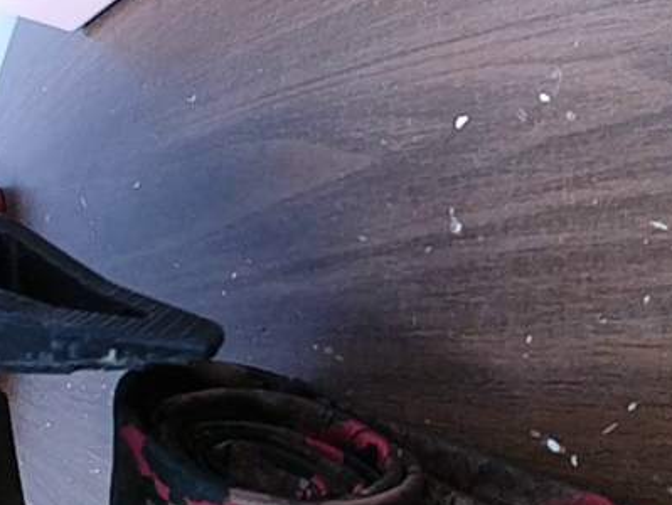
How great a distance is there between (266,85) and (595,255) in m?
0.13

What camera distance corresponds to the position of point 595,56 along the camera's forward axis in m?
0.11

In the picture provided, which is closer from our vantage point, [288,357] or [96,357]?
[96,357]

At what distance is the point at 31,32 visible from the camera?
52.5 cm

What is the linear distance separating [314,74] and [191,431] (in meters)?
0.12

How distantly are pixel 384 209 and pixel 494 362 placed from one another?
0.05 metres

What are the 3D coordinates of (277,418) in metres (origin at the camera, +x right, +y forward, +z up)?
(-0.012, 0.118, -0.035)

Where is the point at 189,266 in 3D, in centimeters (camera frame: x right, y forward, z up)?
(-5.1, 19.6, -0.5)

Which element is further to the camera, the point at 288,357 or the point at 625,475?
the point at 288,357

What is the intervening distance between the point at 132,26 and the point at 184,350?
26.5cm

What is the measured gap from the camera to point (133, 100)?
268mm

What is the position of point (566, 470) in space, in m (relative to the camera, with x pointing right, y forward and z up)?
(0.044, 0.096, -0.040)

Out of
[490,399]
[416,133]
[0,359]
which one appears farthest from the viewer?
[416,133]

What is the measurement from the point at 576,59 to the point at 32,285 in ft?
0.44

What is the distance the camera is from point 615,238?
101 mm

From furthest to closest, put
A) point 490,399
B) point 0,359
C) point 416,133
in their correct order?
point 416,133 > point 490,399 > point 0,359

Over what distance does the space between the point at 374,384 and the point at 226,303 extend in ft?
0.21

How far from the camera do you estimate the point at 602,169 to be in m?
0.11

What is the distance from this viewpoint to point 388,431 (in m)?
0.12

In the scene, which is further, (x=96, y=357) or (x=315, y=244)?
(x=315, y=244)

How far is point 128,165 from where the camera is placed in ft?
0.83

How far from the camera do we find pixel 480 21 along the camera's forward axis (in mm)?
134

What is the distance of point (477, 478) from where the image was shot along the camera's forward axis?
0.354 feet
